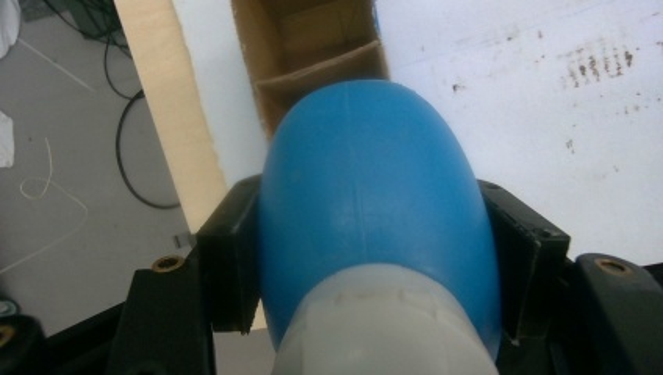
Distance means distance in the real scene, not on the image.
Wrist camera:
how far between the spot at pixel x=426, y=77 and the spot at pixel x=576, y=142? 7.3 inches
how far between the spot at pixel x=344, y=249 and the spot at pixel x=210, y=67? 16.6 inches
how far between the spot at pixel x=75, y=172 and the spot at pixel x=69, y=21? 20.2 inches
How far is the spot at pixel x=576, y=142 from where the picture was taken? 15.0 inches
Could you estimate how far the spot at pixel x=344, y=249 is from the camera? 2.7 inches
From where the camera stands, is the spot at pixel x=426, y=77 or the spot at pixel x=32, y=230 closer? the spot at pixel x=426, y=77
